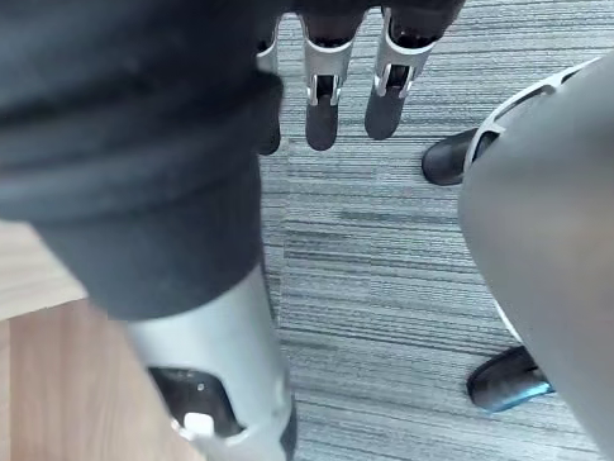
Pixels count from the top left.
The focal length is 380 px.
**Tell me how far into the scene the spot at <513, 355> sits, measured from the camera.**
56.1cm

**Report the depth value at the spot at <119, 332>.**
60.7cm

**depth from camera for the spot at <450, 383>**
58.9cm

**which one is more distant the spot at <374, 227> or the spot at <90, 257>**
the spot at <374, 227>

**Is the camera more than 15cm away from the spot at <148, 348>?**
no

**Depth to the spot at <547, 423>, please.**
56.7cm

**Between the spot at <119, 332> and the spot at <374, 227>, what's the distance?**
44.4cm

